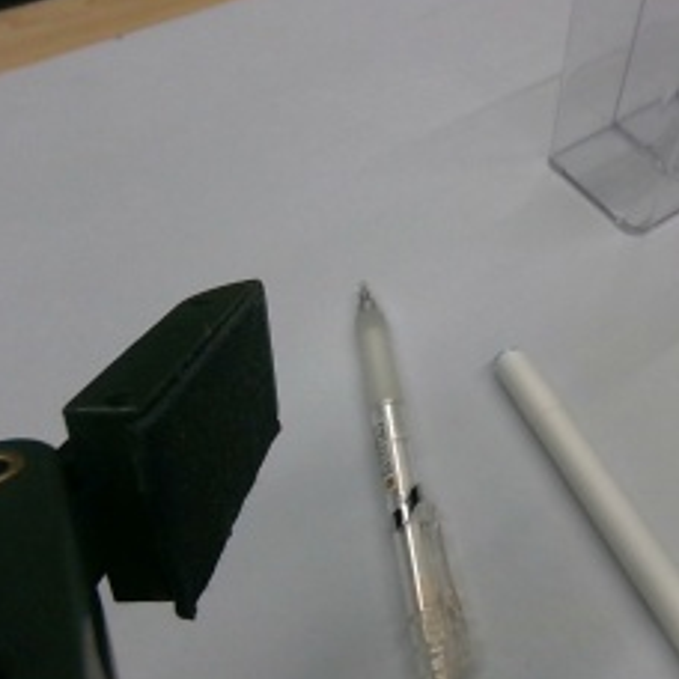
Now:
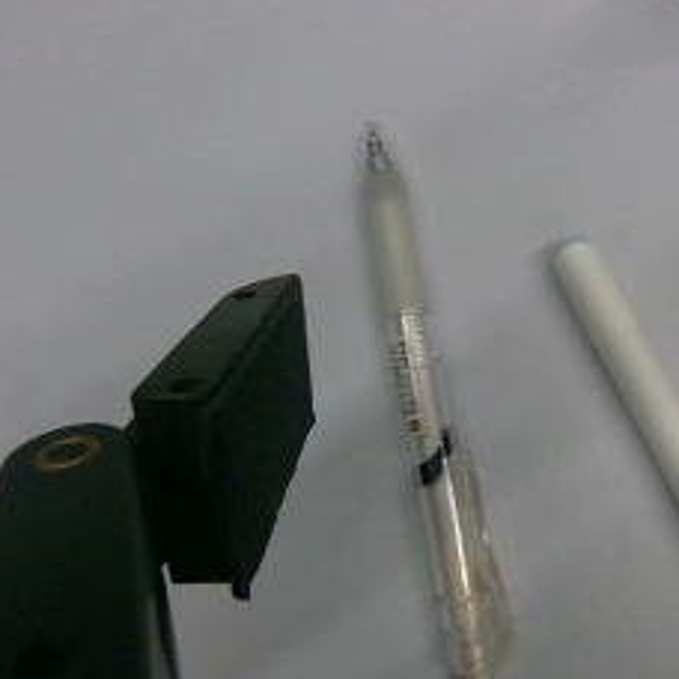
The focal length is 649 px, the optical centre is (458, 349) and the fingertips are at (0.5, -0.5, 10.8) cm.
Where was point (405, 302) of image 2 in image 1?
[384, 395]
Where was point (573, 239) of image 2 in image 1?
[509, 349]
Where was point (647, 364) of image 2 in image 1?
[573, 436]
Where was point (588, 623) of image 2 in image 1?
[541, 647]
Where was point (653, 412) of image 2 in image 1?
[584, 475]
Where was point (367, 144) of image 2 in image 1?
[359, 295]
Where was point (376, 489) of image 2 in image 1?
[358, 542]
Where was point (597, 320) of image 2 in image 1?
[529, 405]
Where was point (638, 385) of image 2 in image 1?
[568, 452]
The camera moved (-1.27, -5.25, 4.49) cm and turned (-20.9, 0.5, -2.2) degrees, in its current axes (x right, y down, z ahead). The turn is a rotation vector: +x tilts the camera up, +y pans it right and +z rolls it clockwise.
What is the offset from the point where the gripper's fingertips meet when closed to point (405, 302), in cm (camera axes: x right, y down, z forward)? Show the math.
Same point in image 1: (384, 395)
Lens distortion: small
Corrected for the turn = (384, 395) rotated by (20.9, -0.5, 2.2) degrees = (378, 149)
Disparity in y = 149 − 302 = -153 px
Pixels from centre = 149 − 349 = -200 px
Depth = (focal length × move down − pixels from centre × move ahead) / disparity = (649 × (-5.25) − (-200) × 4.49) / (-153) = (-3407.25 − (-898)) / (-153) = -2509.25 / (-153) = 16.4 cm
Right of the camera = (x − centre x) × depth / focal length = (405 − 458) × 16.4 / 649 = -1.3 cm
Down from the camera = (y − centre y) × depth / focal length = (302 − 349) × 16.4 / 649 = -1.2 cm
From the fingertips = (right, down, depth) − fingertips = (-1.3, -1.2, 16.4) − (0.5, -0.5, 10.8) = (-1.8, -0.7, 5.6) cm
Between the fingers? no
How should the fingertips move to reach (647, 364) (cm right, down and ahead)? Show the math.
Same point in image 1: (573, 436)
Lens distortion: small
Corrected for the turn = (573, 436) rotated by (20.9, -0.5, 2.2) degrees = (570, 201)
Disparity in y = 201 − 364 = -163 px
Pixels from centre = 201 − 349 = -148 px
Depth = (focal length × move down − pixels from centre × move ahead) / disparity = (649 × (-5.25) − (-148) × 4.49) / (-163) = (-3407.25 − (-664.52)) / (-163) = -2742.73 / (-163) = 16.8 cm
Right of the camera = (x − centre x) × depth / focal length = (647 − 458) × 16.8 / 649 = 4.9 cm
Down from the camera = (y − centre y) × depth / focal length = (364 − 349) × 16.8 / 649 = 0.4 cm
From the fingertips = (right, down, depth) − fingertips = (4.9, 0.4, 16.8) − (0.5, -0.5, 10.8) = (4.4, 0.9, 6.0) cm
Between the fingers? no
